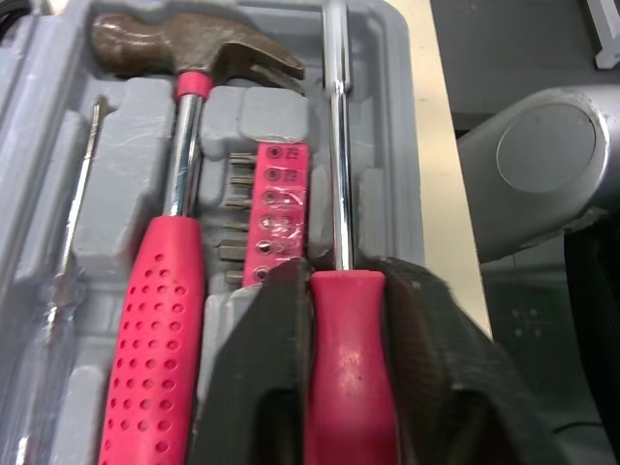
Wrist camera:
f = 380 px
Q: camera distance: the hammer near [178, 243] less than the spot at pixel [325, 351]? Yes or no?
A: no
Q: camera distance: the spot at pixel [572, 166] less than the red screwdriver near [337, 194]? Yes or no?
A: no
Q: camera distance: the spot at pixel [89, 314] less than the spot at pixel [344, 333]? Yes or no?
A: no
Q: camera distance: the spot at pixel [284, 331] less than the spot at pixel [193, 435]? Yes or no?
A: yes
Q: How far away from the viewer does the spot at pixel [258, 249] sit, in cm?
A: 10.7 centimeters
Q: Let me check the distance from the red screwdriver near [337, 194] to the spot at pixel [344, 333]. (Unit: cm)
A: 4.2 centimeters
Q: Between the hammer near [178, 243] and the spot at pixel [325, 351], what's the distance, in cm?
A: 5.2 centimeters
